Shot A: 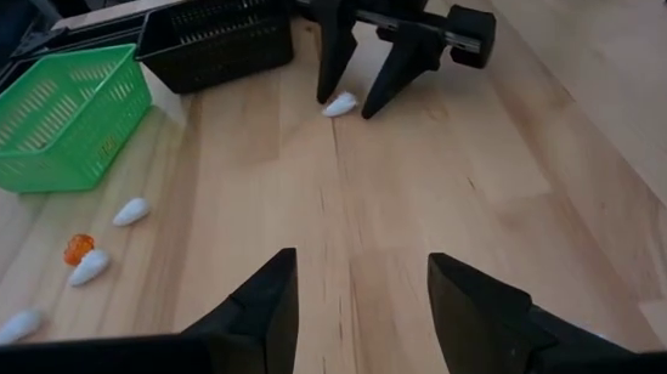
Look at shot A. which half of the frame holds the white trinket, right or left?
Left
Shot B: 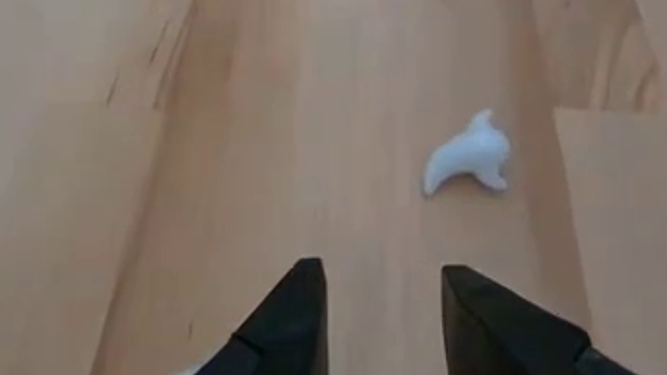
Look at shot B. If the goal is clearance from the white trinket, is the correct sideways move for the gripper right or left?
Left
